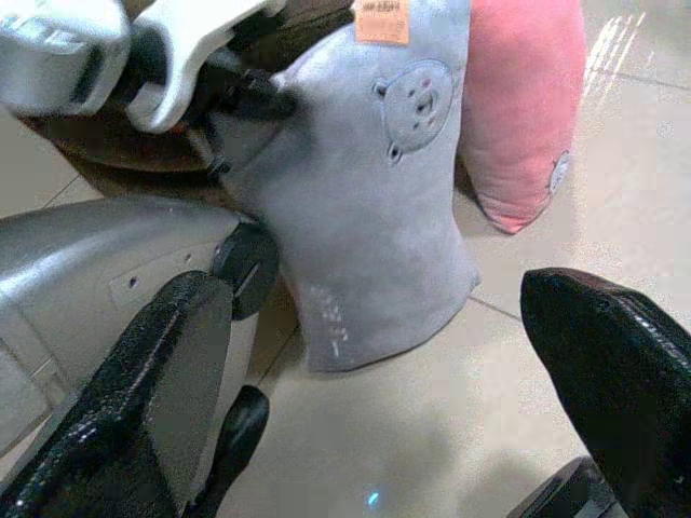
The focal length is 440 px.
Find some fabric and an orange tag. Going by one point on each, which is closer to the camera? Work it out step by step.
Fabric: at (351, 183), depth ≈ 39.2 cm
Orange tag: at (382, 21), depth ≈ 33.9 cm
Compare the depths: 33.9 < 39.2
Closer: orange tag
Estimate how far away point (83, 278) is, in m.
0.23
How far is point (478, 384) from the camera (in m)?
0.58
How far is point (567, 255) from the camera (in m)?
0.63
